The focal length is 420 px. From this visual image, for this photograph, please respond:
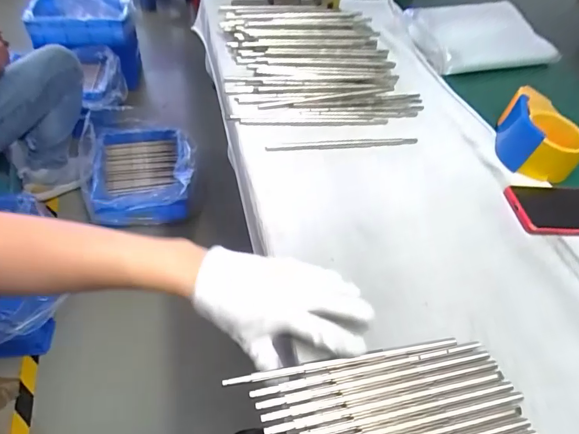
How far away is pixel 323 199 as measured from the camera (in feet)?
1.671

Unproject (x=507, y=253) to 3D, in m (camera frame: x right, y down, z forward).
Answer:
(0.242, 0.041, 0.474)

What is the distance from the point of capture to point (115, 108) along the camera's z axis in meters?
1.480

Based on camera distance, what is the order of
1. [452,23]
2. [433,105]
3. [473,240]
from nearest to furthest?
[473,240] < [433,105] < [452,23]

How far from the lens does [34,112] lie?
1124mm

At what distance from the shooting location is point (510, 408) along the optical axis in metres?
0.346

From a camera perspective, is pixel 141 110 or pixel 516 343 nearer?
pixel 516 343

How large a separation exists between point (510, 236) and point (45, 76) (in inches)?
45.54

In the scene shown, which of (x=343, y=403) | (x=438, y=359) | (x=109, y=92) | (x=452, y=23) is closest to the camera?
(x=343, y=403)

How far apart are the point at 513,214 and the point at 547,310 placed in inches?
5.12

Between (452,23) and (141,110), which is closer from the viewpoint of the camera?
(452,23)

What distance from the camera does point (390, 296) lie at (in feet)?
1.391

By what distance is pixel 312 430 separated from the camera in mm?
316

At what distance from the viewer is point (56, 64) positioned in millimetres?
1121

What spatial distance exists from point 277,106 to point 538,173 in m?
0.363

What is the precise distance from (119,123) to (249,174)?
46.79 inches

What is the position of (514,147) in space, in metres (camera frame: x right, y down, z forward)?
(0.292, -0.090, 0.566)

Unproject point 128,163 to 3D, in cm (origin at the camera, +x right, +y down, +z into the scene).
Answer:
(-58.9, -19.3, 151.2)

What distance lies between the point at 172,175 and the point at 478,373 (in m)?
1.277

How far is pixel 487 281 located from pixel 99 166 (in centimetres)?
133.0

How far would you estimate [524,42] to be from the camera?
741mm

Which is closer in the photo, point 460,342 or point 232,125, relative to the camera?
point 460,342

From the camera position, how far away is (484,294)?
0.430 meters
